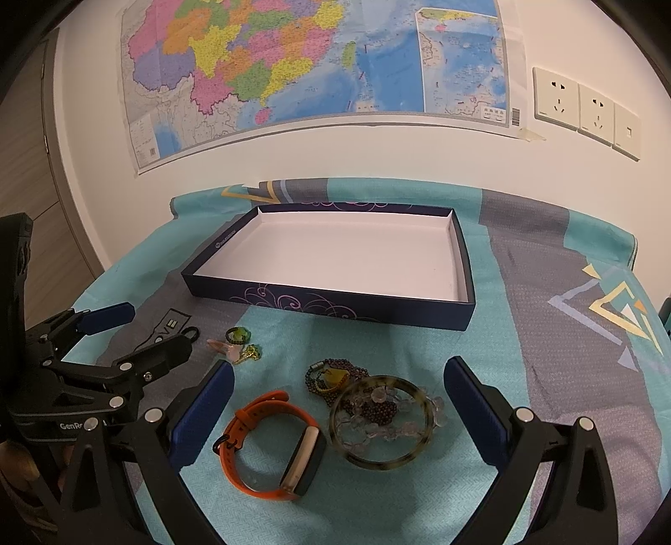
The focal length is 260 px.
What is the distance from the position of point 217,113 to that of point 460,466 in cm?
62.1

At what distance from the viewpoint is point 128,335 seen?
0.227 metres

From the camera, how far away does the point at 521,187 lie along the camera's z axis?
0.310 metres

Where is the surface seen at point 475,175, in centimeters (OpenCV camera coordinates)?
(21.6, -17.9, 33.2)

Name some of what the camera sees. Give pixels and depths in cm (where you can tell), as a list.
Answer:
- dark blue box (335, 306): 21.3 cm
- sockets (587, 109)
- orange watch (272, 444): 14.1 cm
- map (315, 62)
- teal cloth (420, 343): 19.1 cm
- tortoiseshell bangle (379, 421)

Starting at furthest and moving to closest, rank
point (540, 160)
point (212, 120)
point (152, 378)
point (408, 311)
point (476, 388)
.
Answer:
1. point (212, 120)
2. point (540, 160)
3. point (408, 311)
4. point (152, 378)
5. point (476, 388)

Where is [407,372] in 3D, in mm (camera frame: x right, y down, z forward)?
(50, 59, 173)

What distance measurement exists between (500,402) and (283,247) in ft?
0.983

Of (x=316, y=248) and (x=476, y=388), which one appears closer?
(x=476, y=388)

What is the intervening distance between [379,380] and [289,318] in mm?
107

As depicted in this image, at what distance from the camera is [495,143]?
0.946 ft

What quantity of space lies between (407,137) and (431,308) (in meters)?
0.293

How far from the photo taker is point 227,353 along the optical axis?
0.639ft

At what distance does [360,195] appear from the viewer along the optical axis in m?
0.399

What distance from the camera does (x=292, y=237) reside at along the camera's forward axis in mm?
342

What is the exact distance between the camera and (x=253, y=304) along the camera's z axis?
24.8cm

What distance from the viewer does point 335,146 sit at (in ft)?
1.248
